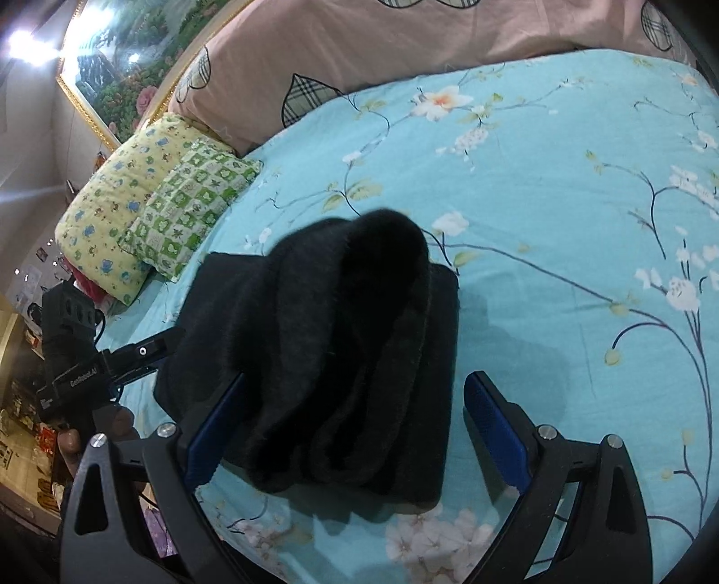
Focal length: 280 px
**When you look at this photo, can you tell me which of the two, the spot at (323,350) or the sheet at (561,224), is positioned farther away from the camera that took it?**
the sheet

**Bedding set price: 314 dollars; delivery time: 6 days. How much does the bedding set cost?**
314 dollars

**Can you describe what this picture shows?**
A gripper is positioned over a folded black cloth on a blue floral bed, with pillows and a framed picture behind and a hand holding another gripper device at the left.

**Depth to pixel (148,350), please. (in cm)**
roughly 16.1 centimetres

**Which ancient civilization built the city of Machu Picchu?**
The Inca

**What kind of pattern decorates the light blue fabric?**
Flowers on branches

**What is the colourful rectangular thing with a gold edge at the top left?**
It is a framed picture showing greenery.

